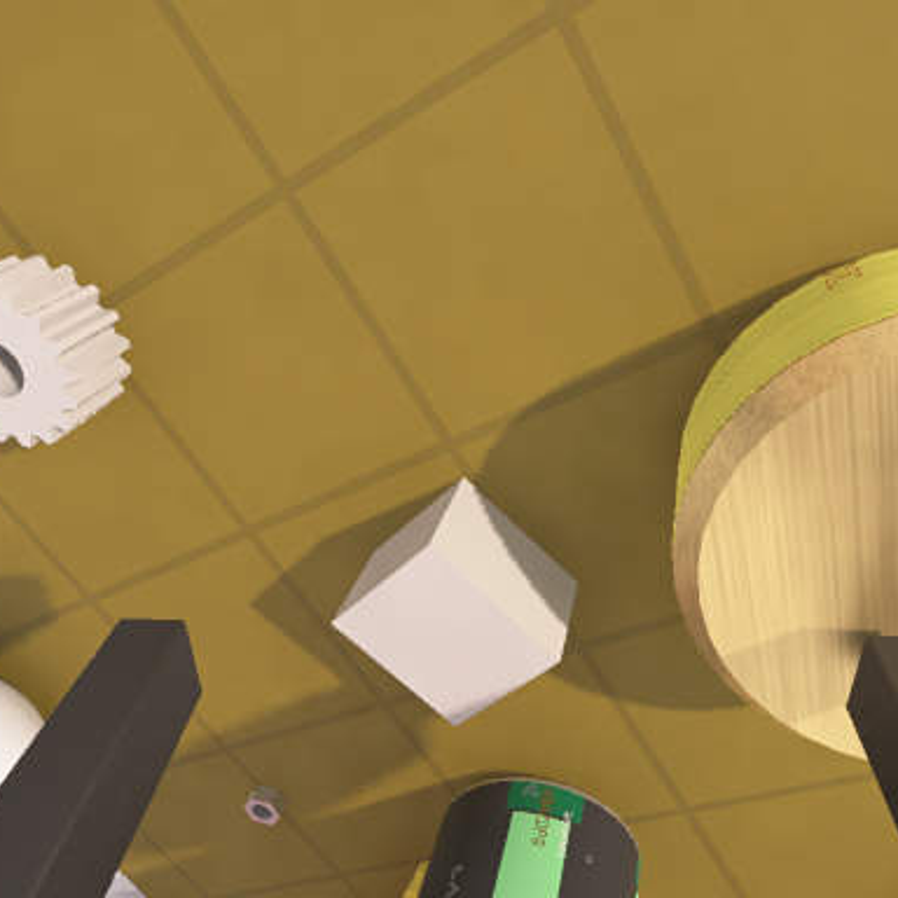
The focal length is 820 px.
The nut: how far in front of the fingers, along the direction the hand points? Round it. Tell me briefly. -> Around 6 cm forward.
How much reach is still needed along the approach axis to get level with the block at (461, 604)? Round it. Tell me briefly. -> 3 cm.
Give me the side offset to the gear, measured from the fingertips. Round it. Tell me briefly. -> 9 cm to the left, roughly.
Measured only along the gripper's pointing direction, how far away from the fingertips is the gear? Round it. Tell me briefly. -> About 5 cm along the axis.
